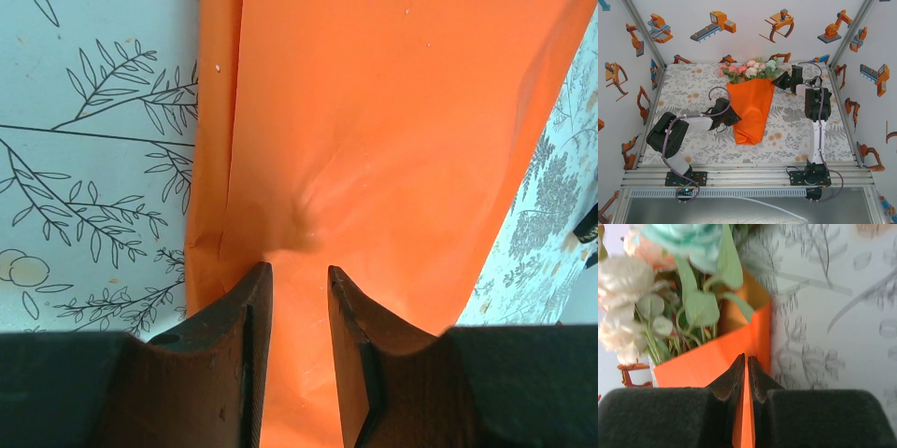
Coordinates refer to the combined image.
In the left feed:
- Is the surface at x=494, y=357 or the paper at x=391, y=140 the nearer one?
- the surface at x=494, y=357
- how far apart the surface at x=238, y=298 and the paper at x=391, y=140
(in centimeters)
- 10.6 centimeters
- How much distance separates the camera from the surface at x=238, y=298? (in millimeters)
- 104 millimeters
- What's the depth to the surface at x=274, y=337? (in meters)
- 0.168 meters
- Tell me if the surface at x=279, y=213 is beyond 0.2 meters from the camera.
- no
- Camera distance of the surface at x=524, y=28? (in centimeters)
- 20.4 centimeters
